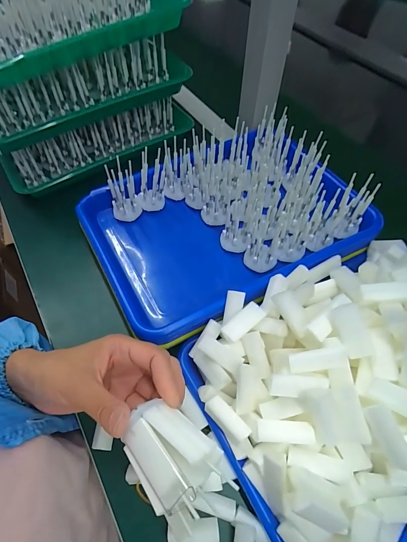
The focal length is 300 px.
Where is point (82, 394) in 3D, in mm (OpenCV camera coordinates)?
(-86, 89, 194)

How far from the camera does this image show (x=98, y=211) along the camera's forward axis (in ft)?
1.401

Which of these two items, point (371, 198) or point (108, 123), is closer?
point (371, 198)

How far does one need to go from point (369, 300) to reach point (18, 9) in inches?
22.11

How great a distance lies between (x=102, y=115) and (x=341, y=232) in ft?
1.279

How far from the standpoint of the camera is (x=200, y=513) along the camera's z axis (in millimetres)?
245

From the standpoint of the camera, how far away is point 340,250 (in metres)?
0.368

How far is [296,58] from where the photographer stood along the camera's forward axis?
3.199 feet

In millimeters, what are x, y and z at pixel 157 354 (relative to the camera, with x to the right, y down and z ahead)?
(-35, 65, 217)

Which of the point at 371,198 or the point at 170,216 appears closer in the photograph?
the point at 371,198

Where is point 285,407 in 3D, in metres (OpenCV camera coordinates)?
(0.071, 0.120, 0.247)

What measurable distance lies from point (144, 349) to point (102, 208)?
10.65 inches

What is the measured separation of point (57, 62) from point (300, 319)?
1.445 feet

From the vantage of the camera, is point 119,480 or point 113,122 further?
point 113,122

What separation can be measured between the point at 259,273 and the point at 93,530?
1.031ft

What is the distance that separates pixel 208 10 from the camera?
1.293m

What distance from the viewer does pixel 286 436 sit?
0.235 m

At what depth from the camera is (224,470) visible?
25.2 centimetres

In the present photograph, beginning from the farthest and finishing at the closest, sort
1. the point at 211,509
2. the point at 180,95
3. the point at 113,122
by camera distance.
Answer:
the point at 180,95 > the point at 113,122 > the point at 211,509

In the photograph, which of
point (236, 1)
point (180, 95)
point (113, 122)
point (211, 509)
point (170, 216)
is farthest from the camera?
point (236, 1)

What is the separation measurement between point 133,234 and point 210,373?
23.3 cm

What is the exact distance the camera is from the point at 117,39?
442mm

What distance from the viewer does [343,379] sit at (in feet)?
0.801
